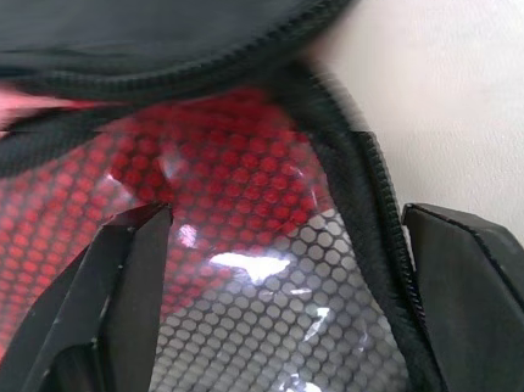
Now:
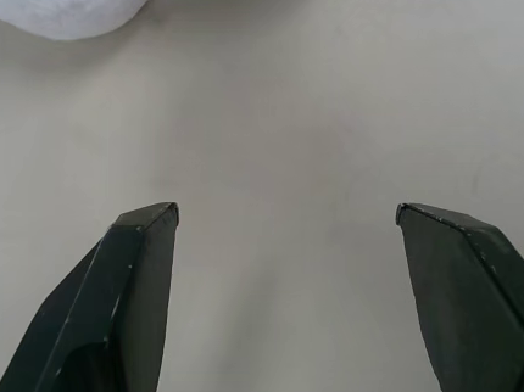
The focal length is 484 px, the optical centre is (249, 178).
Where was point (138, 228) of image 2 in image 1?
on the gripper
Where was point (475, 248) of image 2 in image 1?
on the gripper
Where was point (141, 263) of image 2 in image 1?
on the gripper
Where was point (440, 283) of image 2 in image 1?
on the gripper
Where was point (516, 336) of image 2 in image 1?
on the gripper
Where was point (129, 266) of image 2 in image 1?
on the gripper
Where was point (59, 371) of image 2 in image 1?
on the gripper
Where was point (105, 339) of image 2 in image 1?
on the gripper
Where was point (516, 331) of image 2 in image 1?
on the gripper
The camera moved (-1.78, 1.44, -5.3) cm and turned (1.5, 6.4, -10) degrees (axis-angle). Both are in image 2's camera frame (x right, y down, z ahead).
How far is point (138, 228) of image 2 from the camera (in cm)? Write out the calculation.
Match in image 1: it moves with the camera, so can't triangulate
Depth by eye ≈ 7.7 cm
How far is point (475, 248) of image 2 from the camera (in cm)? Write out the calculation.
Match in image 1: it moves with the camera, so can't triangulate
Depth by eye ≈ 7.3 cm
